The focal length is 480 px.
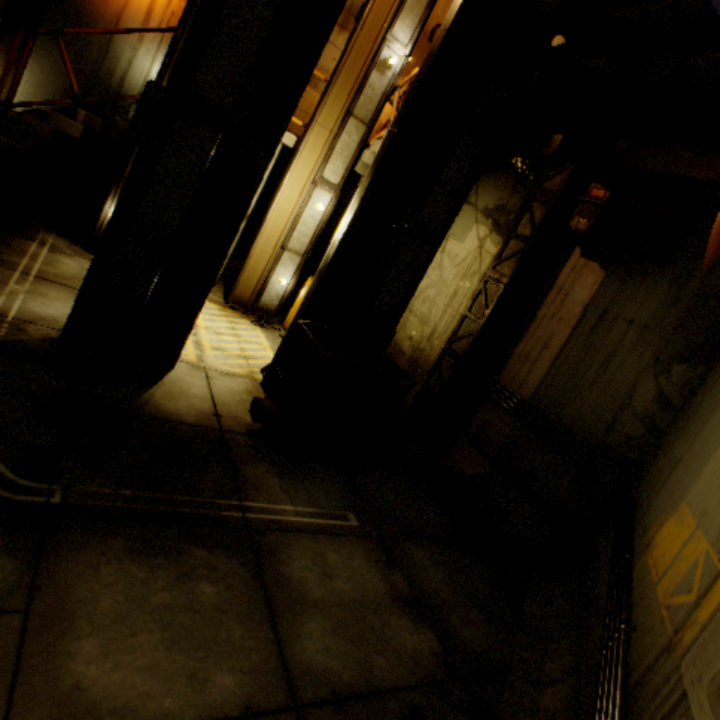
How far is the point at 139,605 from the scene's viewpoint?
3338 millimetres

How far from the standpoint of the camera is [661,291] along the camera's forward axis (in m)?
5.89

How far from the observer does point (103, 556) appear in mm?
3531

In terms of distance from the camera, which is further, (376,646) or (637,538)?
(637,538)

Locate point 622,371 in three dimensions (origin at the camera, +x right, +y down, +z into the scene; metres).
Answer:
(3.48, 0.14, 6.08)

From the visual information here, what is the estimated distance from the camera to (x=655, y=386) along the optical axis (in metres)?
5.70

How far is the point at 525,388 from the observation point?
728 centimetres

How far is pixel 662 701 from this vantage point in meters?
2.64

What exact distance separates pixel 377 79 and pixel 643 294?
6.52 metres

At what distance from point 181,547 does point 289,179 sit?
7321mm

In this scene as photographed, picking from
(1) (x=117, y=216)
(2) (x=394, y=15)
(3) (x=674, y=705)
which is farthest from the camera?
(2) (x=394, y=15)

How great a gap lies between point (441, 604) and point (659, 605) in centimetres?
201

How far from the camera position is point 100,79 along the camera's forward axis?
954 cm

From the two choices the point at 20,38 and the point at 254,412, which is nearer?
the point at 254,412

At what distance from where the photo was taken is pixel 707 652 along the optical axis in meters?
2.48

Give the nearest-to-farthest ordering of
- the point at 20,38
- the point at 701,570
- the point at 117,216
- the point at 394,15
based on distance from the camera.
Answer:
the point at 701,570 → the point at 117,216 → the point at 20,38 → the point at 394,15

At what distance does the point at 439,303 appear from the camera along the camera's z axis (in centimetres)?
949

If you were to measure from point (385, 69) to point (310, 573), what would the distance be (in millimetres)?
8948

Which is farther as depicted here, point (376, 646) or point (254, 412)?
point (254, 412)

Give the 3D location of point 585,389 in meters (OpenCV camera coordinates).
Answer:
(3.15, 0.39, 6.46)

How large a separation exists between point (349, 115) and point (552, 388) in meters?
6.45

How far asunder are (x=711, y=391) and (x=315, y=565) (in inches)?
166

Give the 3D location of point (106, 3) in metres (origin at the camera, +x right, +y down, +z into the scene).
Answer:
(-4.84, -6.88, 8.99)
